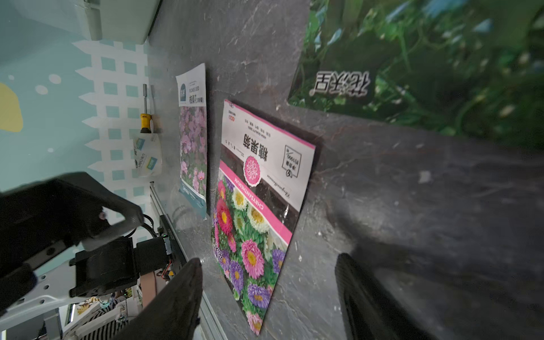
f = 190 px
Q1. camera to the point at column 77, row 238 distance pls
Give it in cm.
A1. 18.3 centimeters

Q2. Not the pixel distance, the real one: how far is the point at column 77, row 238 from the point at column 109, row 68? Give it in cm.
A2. 54.0 centimeters

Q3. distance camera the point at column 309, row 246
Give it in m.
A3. 0.117 meters

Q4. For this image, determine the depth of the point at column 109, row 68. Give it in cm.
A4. 53.4 centimeters

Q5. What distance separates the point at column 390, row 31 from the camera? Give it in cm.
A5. 7.5 centimeters

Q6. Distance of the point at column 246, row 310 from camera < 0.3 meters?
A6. yes

